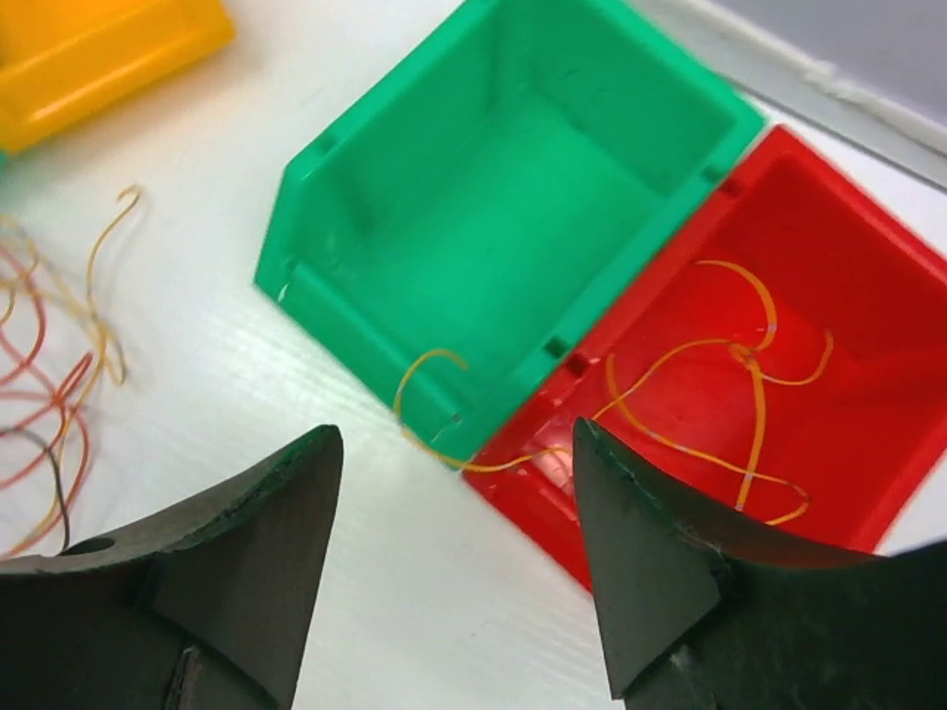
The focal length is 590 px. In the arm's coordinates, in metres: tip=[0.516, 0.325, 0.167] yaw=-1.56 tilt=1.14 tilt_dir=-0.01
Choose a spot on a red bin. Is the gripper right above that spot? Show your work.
Red bin: at (829, 222)
Going straight down, the gripper lands at: (455, 463)
Gap right in the image ~ 0.147 m
Gap up in the image ~ 0.090 m
Image right, in the arm's axes = (cos(yaw), sin(yaw)) = (cos(-1.56), sin(-1.56)) = (0.011, -1.000)
Image up, in the arm's axes = (-sin(yaw), cos(yaw)) = (1.000, 0.011)
Move = gap right * image right + gap up * image up = 0.147 * (0.011, -1.000) + 0.090 * (1.000, 0.011) = (0.092, -0.146) m
New position = tip + move = (0.516, 0.325) + (0.092, -0.146) = (0.608, 0.179) m
Length of the move = sqrt(0.092**2 + (-0.146)**2) = 0.173 m
Lined up (within 0.02 m)? 0.173 >= 0.02, so no
